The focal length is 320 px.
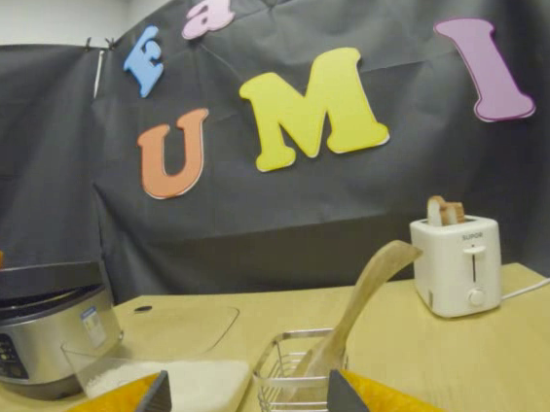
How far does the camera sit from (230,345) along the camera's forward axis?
1.725ft

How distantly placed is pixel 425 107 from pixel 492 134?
0.548ft

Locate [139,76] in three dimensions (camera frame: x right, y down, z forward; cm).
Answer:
(-52.1, -62.9, 113.2)

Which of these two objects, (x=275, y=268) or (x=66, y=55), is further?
(x=66, y=55)

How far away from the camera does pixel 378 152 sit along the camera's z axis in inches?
27.82

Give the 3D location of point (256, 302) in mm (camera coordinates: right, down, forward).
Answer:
(-43, 270, 761)

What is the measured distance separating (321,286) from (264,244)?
0.640 ft

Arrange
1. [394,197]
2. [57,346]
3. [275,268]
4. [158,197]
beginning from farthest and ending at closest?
1. [158,197]
2. [275,268]
3. [394,197]
4. [57,346]

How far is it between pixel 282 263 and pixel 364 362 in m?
0.467

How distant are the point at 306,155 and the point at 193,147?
0.375 m

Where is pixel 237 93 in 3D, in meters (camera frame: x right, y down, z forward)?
(-0.101, -0.381, 0.892)

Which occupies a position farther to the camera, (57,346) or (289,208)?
(289,208)

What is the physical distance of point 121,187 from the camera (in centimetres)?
111.8

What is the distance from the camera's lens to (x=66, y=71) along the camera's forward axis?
3.940 ft

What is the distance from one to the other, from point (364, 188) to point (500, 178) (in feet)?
1.085

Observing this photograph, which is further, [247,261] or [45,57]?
[45,57]

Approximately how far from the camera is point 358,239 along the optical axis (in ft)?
2.409

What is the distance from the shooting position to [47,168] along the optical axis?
3.555 feet

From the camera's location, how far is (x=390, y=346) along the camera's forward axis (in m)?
0.406

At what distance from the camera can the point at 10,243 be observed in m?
0.883

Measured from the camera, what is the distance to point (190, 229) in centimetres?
94.8

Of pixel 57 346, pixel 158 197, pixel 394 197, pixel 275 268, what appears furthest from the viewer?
pixel 158 197

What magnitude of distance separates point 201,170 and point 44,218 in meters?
0.723
